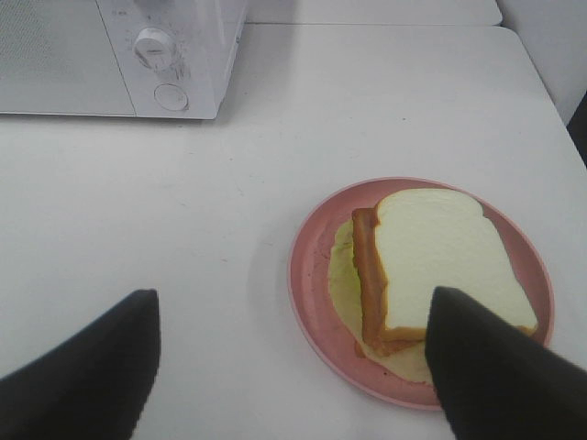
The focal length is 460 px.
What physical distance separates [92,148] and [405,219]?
1.171 feet

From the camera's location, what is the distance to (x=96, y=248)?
0.432 metres

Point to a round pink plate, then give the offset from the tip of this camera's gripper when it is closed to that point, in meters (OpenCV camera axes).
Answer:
(307,276), offset (0.012, 0.034, 0.280)

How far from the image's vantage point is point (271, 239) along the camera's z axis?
43.5 cm

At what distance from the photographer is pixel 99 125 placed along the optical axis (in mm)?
546

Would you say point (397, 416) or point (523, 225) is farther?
point (523, 225)

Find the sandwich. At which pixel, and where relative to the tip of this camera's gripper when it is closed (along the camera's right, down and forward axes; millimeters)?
(431,266), offset (106, 18, 234)

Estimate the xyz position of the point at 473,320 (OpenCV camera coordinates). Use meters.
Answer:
(0.038, 0.025, 0.098)

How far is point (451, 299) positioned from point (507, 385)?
2.7 cm

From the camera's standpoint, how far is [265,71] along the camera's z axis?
0.612 metres

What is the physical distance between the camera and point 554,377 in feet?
0.253

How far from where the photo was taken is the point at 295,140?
0.524 m

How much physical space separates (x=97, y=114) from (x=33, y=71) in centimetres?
7.4

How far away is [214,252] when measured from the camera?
0.427m

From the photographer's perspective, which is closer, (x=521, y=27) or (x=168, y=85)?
(x=168, y=85)

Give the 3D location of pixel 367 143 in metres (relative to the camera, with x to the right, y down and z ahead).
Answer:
(0.084, -0.067, 0.520)

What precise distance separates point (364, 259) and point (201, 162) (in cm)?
22.6

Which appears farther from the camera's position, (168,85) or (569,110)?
(569,110)

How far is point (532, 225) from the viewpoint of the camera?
444 millimetres
